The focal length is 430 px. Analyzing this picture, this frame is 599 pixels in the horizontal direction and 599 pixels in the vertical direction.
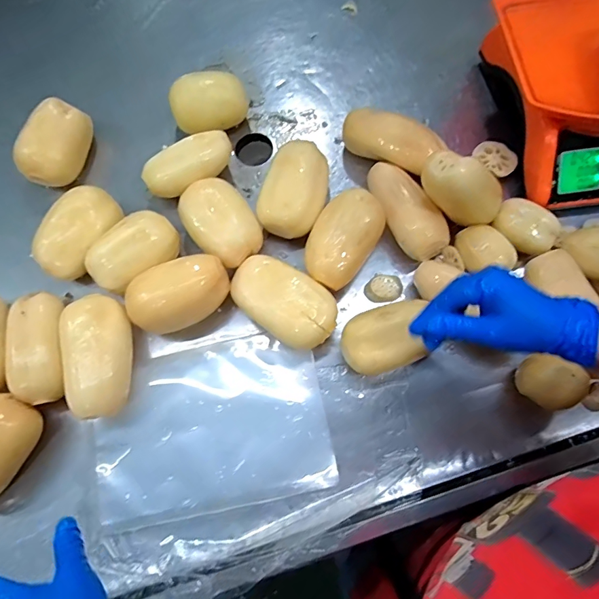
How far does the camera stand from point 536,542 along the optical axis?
0.835 feet

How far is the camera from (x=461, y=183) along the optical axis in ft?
1.601

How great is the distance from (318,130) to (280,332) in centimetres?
33.8

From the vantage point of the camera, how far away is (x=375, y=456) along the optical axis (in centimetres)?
51.6

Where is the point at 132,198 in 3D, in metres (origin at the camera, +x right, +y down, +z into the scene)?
(-0.247, -0.149, 0.631)

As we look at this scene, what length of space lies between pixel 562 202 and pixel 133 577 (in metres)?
0.700

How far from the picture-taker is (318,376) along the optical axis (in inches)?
21.56

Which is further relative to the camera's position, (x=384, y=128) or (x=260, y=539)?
(x=384, y=128)

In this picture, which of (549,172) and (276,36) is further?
(276,36)

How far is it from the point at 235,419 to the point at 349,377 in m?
0.153

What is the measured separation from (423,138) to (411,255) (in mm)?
159

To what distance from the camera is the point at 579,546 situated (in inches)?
9.33

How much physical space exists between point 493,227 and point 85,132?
0.595 m

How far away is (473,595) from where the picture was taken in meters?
0.250

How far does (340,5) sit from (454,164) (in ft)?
1.469

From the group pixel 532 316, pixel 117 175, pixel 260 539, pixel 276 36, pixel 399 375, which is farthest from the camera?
pixel 276 36

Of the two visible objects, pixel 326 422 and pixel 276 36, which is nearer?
pixel 326 422

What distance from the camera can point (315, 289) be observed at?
52.1 centimetres

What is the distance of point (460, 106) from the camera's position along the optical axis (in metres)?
0.657

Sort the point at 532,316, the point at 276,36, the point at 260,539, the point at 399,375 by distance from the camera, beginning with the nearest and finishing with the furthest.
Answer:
1. the point at 532,316
2. the point at 260,539
3. the point at 399,375
4. the point at 276,36

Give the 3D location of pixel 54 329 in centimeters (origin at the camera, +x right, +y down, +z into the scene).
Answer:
(-30.5, 3.7, 53.3)

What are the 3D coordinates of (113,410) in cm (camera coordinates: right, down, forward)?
(-22.2, 13.2, 50.9)

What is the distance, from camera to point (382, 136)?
58.5cm
